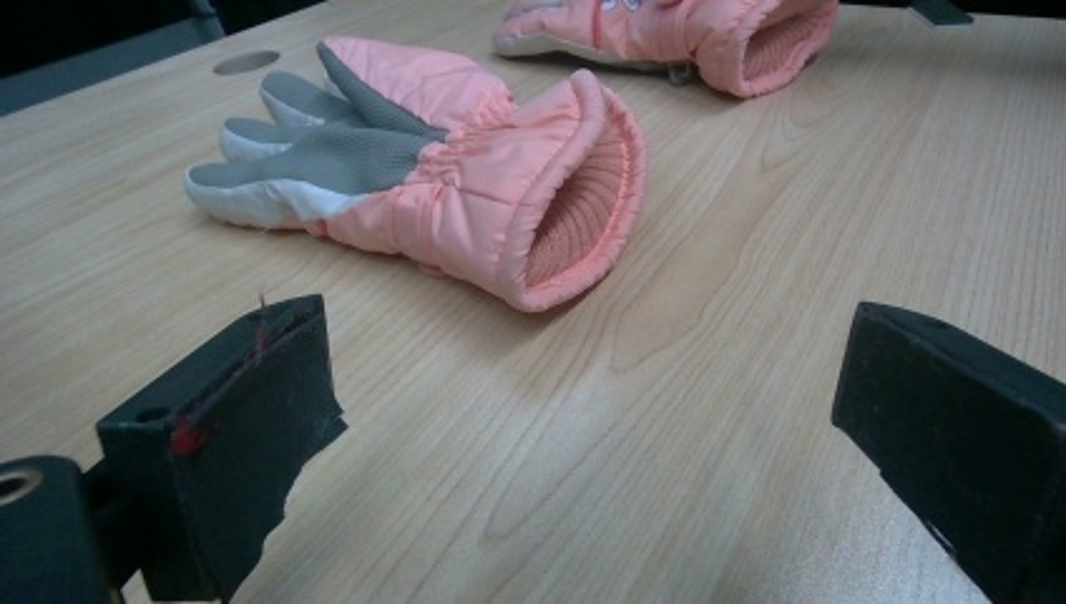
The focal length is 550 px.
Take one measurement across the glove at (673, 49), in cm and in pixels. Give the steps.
True span: about 19.4 cm
Edges: (496, 49), (818, 49)
Span in pixels = 818 - 496 = 322 px
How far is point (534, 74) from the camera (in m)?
0.34
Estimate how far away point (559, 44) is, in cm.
33.4
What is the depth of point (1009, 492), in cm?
6.2
